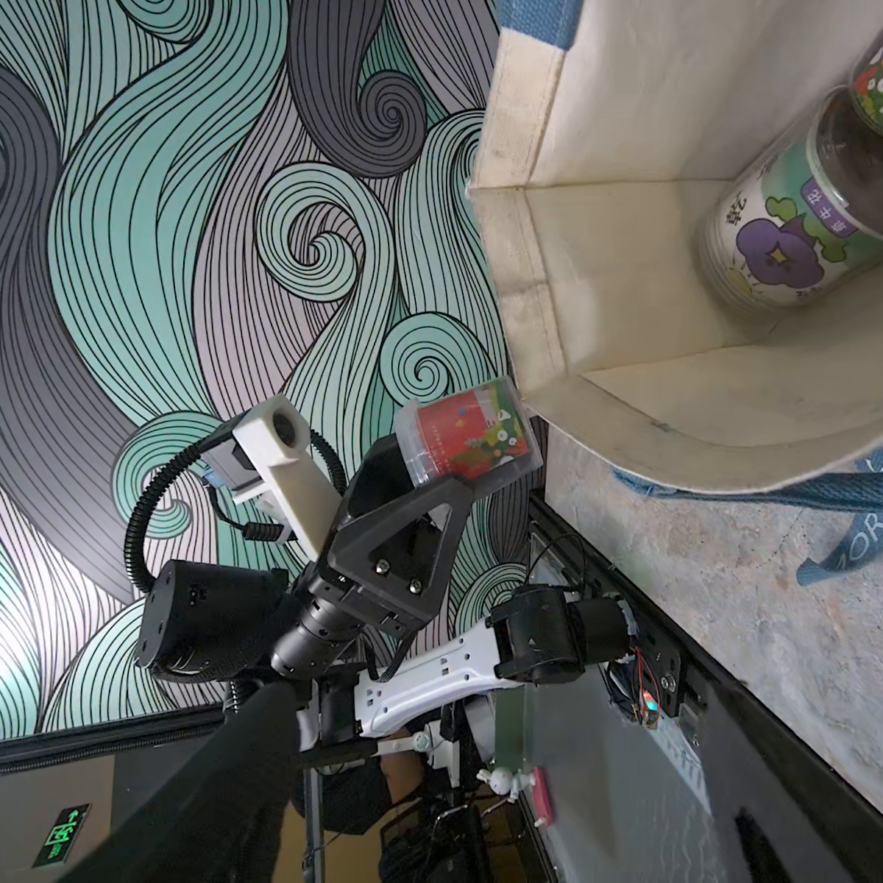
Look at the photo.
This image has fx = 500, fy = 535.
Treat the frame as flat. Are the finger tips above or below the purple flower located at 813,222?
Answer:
Below.
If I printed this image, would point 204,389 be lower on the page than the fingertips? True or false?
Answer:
False.
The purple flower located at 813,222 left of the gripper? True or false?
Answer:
False.
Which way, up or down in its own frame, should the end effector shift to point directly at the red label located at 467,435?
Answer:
Down.
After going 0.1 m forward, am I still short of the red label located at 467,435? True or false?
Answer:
True.
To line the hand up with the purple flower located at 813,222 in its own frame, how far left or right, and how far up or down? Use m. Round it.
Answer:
0.16 m to the right and 0.07 m up.
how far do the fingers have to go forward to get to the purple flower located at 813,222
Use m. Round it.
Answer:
0.21 m.
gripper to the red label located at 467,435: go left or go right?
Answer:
Left.
